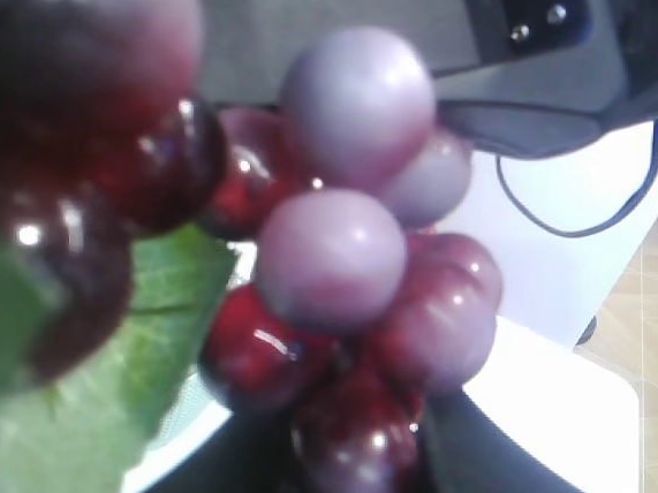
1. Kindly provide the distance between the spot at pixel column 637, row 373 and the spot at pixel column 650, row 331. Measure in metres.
roughly 0.4 m
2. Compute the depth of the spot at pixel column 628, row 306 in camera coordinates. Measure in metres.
roughly 2.6 m
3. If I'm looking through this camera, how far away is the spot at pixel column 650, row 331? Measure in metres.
roughly 2.5 m
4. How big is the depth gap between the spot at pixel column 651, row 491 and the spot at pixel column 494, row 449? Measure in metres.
roughly 1.6 m
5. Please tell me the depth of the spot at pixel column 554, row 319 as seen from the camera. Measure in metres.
roughly 1.3 m
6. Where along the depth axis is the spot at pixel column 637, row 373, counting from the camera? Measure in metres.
roughly 2.2 m
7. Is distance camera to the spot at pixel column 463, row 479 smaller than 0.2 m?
yes
